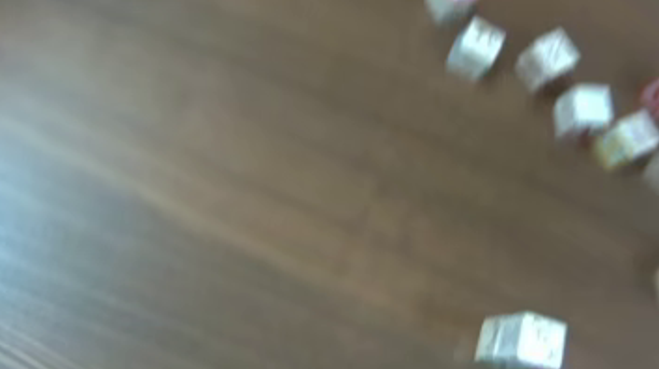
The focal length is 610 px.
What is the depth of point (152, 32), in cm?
49.9
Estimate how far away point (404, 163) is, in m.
0.49
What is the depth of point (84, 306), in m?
0.43
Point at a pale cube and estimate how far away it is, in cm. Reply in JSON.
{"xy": [478, 43], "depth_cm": 49.9}
